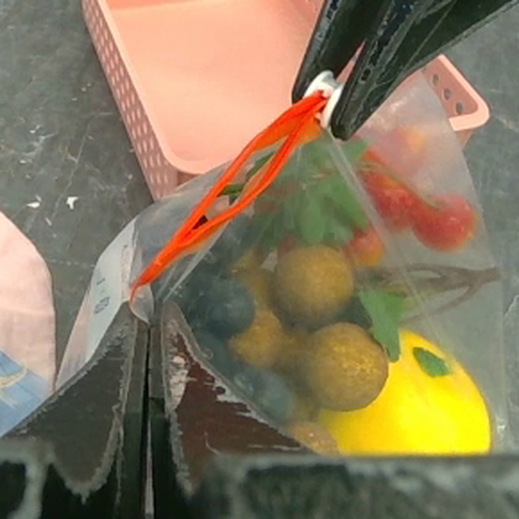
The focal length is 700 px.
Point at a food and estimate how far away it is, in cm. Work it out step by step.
Pixel: (346, 360)
Endpoints: (345, 324), (345, 408)
Size in pixels = 408 - 324 = 84 px
Actual size: about 2.6 cm
Depth = focal length * actual size / size in pixels = 700 * 2.6 / 84 = 21.7 cm
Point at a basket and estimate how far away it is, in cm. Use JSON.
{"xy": [203, 0], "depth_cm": 62.7}
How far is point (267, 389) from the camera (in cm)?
20.7
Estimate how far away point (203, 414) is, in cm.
8.7
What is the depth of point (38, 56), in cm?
57.3
